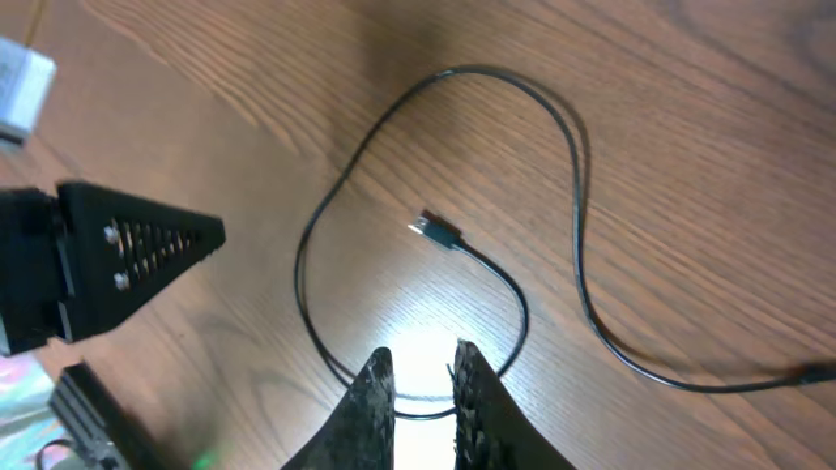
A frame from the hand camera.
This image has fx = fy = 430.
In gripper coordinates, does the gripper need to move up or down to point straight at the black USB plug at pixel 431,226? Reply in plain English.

To aim directly at the black USB plug at pixel 431,226, the end effector must shift, in its own frame, down.

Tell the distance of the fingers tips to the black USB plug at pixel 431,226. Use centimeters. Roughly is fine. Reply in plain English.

The fingertips are 26cm from the black USB plug at pixel 431,226.

